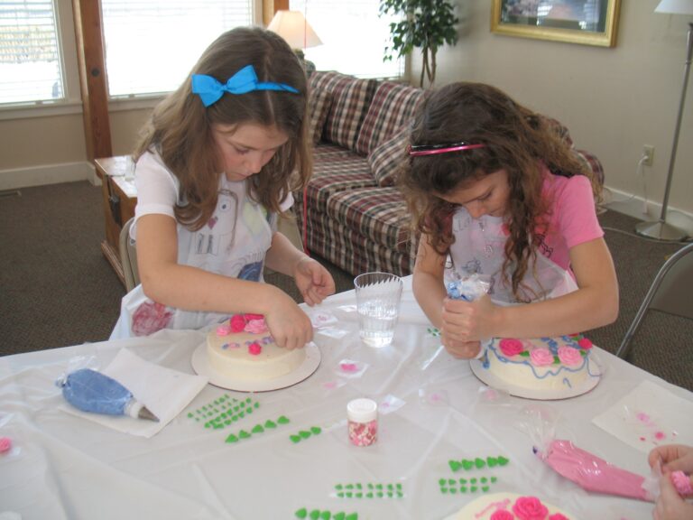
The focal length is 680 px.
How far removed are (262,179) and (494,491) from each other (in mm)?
843

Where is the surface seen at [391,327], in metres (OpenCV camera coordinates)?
(0.09, 0.13, 1.34)

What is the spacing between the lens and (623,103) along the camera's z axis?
4.16m

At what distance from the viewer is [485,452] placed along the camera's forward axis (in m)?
1.01

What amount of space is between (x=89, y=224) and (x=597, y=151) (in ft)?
10.6

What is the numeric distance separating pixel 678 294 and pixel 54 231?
3429 mm

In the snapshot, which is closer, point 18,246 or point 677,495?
point 677,495

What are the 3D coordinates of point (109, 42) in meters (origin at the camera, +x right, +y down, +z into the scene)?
(-1.65, -1.52, 4.72)

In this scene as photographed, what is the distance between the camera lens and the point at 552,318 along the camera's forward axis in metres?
1.22

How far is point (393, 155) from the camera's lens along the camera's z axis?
3.41 meters

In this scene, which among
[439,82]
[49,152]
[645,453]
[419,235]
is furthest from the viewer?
[439,82]

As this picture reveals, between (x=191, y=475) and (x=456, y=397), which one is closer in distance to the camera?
(x=191, y=475)

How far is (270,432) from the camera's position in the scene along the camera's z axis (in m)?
1.05

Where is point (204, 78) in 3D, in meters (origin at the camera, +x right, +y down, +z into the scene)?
(-0.25, -0.32, 1.21)

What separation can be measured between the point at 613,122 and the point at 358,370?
11.9 feet

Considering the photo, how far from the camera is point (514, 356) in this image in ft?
3.89

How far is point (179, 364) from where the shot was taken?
124 centimetres

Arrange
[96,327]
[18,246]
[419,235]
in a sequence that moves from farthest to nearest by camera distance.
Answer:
[18,246] → [96,327] → [419,235]

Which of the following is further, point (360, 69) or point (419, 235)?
point (360, 69)

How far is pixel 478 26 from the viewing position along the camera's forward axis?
17.0ft

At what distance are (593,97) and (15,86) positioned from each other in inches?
150

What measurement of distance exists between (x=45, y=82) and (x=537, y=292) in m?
4.22

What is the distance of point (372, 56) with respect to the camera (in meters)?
5.83
